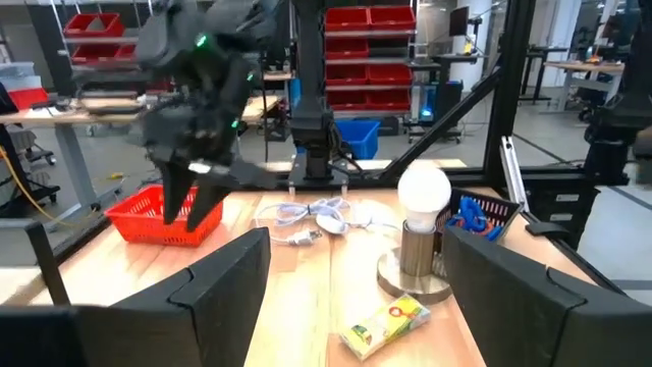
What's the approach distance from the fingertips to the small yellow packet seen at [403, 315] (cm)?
Roughly 18.2 centimeters.
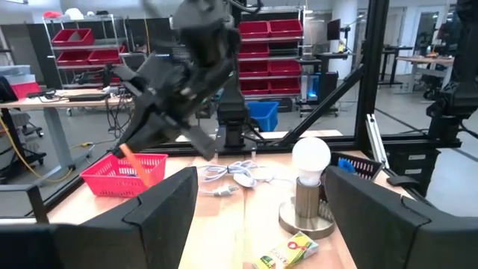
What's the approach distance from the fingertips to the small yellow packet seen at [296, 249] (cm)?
Roughly 16.9 centimeters.
